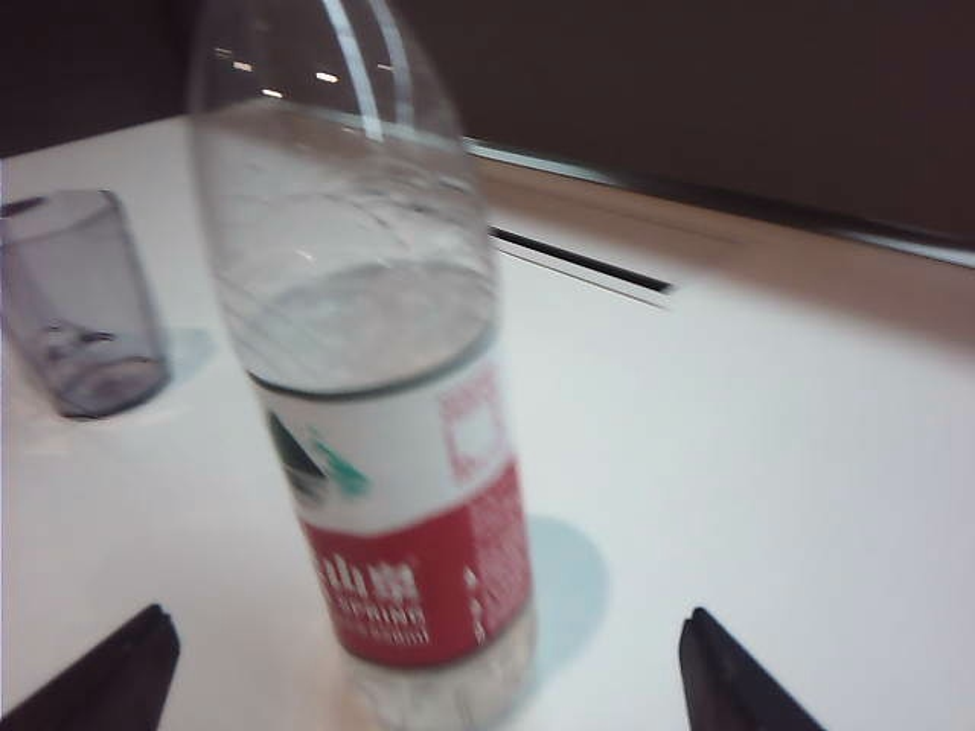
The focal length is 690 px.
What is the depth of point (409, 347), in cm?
14.7
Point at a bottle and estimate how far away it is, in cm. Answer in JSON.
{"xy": [381, 413], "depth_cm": 14.7}
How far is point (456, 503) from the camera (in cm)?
16.7
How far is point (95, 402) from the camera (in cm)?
37.0
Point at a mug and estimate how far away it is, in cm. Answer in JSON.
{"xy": [86, 305], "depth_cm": 34.5}
